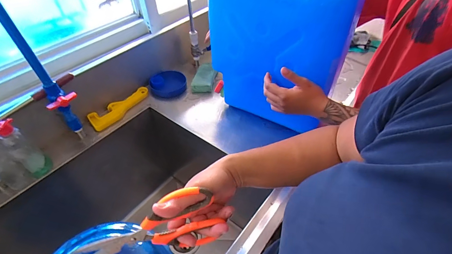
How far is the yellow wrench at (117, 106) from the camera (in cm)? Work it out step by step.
Edge pixels: (90, 123), (148, 93)
Actual size across the line of sight ≈ 20.0 cm
Size in pixels = √((148 - 90)² + (123 - 93)²) = 65 px
Focal length ≈ 250 px
Depth = focal length · actual size / size in pixels = 250 · 20.0 / 65 = 76.9 cm
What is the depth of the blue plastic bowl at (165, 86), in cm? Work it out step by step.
Edge pixels: (149, 84), (186, 84)
Actual size across the line of sight ≈ 12.8 cm
Size in pixels = 186 - 149 = 37 px
Depth = focal length · actual size / size in pixels = 250 · 12.8 / 37 = 86.5 cm
